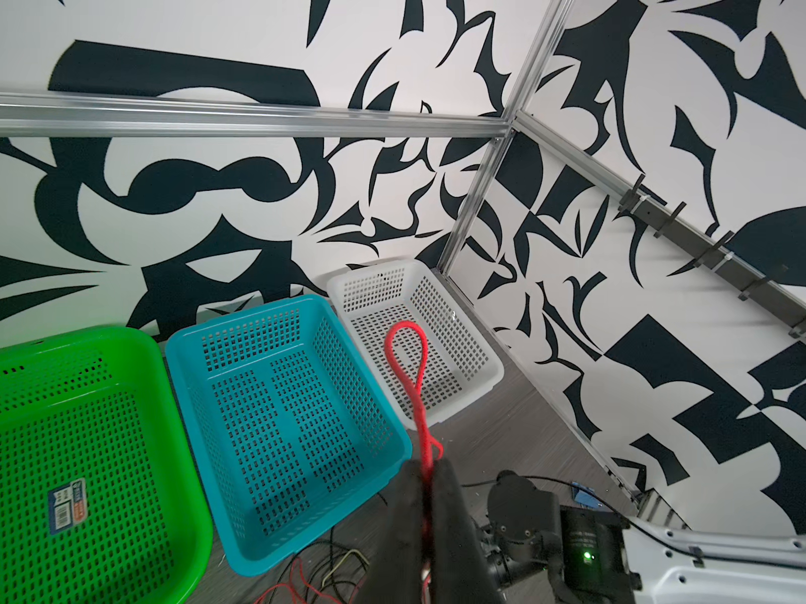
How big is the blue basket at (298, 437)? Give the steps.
Actual size ~ 35.4 cm
Opposite edges: (254, 308), (328, 530)
Size in the image = sqrt((328 - 254)**2 + (530 - 308)**2) = 234 px
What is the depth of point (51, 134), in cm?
33.5
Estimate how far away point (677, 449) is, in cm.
69.6
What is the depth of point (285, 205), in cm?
59.2
